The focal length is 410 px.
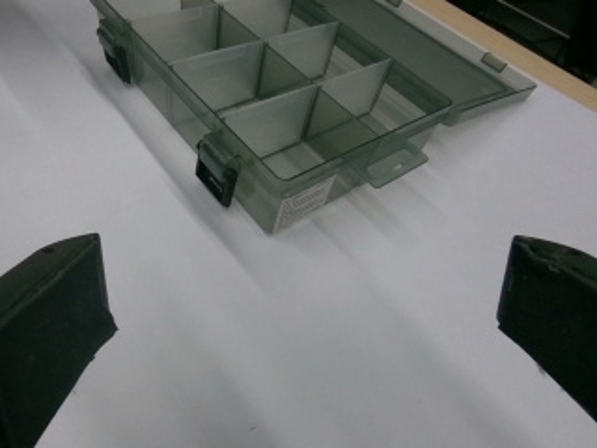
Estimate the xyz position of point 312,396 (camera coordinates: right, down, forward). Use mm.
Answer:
(5, 69, 164)

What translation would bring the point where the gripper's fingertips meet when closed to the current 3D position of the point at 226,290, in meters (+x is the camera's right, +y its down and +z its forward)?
(-0.033, 0.024, 0.071)

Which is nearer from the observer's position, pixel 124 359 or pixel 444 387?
pixel 124 359

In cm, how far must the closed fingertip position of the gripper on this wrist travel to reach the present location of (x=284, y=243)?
9.3

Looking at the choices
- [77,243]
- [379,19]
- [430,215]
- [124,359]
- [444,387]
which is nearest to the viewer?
[77,243]

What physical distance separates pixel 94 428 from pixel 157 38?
0.710 ft

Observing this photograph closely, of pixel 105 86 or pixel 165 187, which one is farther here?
pixel 105 86

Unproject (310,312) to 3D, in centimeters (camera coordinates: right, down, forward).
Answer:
(0.5, 4.0, 18.6)

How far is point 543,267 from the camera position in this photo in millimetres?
82

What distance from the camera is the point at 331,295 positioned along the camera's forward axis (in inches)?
7.62

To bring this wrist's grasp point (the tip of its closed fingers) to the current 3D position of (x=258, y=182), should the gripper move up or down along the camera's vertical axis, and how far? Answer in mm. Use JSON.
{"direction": "up", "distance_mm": 25}

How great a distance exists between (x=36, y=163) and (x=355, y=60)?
0.208 meters

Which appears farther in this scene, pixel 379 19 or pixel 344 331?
pixel 379 19

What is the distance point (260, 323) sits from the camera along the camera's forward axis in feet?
0.582

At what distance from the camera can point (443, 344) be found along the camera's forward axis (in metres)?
0.190

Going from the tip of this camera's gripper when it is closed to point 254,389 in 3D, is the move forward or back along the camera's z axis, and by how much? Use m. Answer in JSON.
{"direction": "forward", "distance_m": 0.048}

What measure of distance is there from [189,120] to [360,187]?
0.104 metres

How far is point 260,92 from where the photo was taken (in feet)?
0.871

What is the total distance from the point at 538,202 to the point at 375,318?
147mm

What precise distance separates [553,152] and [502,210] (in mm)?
86

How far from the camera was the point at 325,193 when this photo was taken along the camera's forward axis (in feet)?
0.682

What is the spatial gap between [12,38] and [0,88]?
5.7 cm

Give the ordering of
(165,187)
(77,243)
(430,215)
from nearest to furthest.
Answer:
(77,243) → (165,187) → (430,215)

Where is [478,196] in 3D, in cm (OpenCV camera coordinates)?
(11.0, -1.7, 25.7)

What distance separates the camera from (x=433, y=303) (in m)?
0.203

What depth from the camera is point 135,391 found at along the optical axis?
5.91 inches

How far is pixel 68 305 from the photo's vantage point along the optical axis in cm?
7.1
